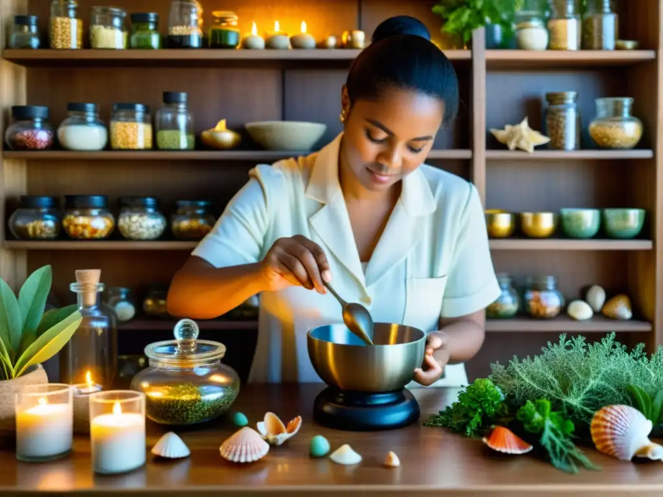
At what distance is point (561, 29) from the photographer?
2.61m

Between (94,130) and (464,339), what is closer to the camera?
(464,339)

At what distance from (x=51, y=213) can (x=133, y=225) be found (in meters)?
0.30

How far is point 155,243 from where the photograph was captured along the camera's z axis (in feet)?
8.61

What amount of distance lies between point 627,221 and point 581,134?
430 millimetres

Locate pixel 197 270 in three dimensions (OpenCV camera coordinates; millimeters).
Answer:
(-321, 54, 1759)

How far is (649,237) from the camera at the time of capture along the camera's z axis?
2.67 metres

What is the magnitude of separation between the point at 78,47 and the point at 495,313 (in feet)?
5.88

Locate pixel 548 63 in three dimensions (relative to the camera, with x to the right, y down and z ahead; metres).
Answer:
(0.82, -0.70, 2.75)

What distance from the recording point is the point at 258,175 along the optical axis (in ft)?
6.34

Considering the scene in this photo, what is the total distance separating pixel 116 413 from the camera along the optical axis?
105cm

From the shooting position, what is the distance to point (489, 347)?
2918 millimetres

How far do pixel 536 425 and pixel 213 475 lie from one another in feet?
1.60

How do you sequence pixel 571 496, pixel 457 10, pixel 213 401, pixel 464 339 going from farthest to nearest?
1. pixel 457 10
2. pixel 464 339
3. pixel 213 401
4. pixel 571 496

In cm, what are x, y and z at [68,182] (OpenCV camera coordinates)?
(-103, -26, 286)

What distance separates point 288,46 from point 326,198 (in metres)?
0.97

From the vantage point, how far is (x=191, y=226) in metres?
2.63

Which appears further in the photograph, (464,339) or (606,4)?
(606,4)

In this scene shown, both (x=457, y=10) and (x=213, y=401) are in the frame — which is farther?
(x=457, y=10)

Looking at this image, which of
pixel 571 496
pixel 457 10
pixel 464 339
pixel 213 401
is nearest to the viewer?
pixel 571 496

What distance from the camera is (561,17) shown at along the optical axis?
2619 mm

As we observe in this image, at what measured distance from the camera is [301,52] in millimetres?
2564

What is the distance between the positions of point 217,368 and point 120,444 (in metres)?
0.27
